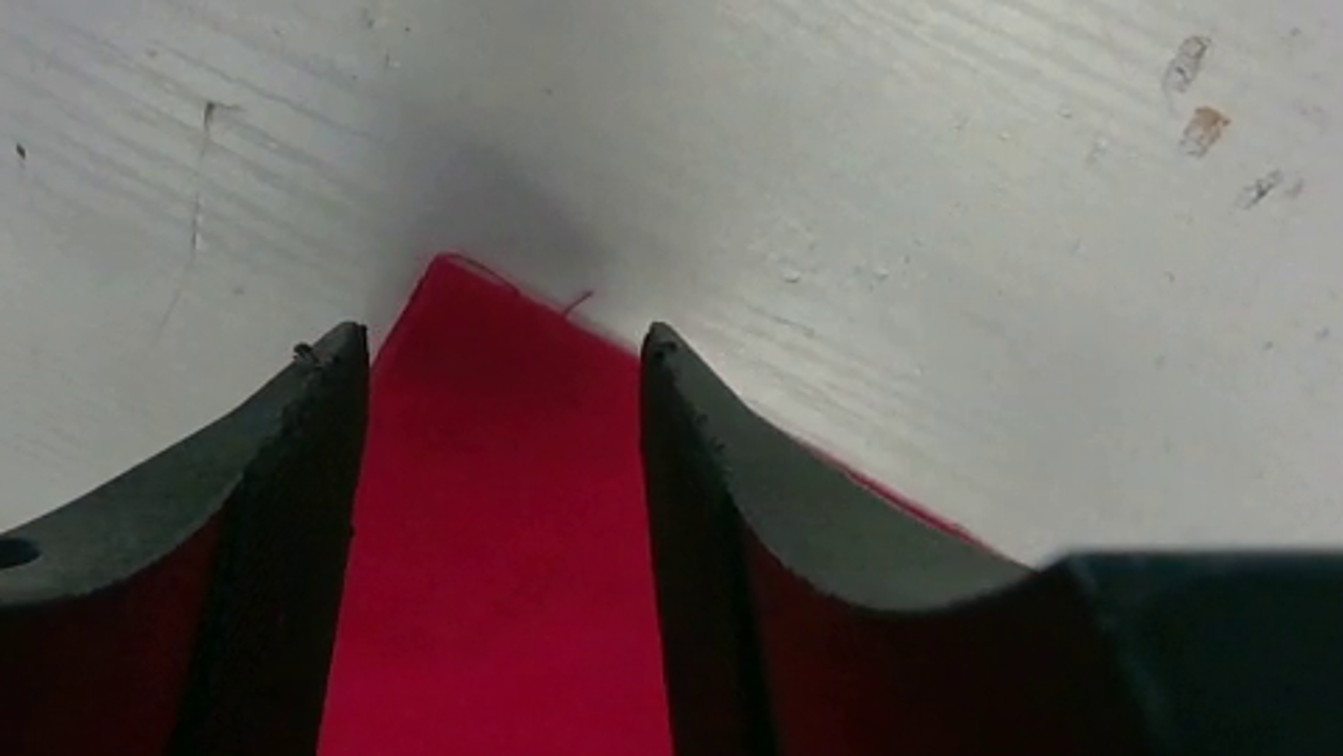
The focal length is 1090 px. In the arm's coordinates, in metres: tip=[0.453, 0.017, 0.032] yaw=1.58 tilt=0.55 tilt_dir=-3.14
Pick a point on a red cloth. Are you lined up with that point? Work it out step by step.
Red cloth: pixel (493, 749)
Spot straight below the gripper: (497, 340)
Gap right in the picture ≈ -0.002 m
Gap up in the picture ≈ -0.080 m
Picture right, in the arm's axes = (cos(yaw), sin(yaw)) = (cos(1.58), sin(1.58)) = (-0.009, 1.000)
Picture up, in the arm's axes = (-sin(yaw), cos(yaw)) = (-1.000, -0.009)
Move = gap right * picture right + gap up * picture up = -0.002 * (-0.009, 1.000) + (-0.080) * (-1.000, -0.009) = (0.080, -0.001) m
Target = tip + move = (0.453, 0.017) + (0.080, -0.001) = (0.533, 0.016) m
Length of the move = sqrt(0.080^2 + (-0.001)^2) = 0.080 m
Lined up (within 0.02 m)? 0.080 >= 0.02, so no
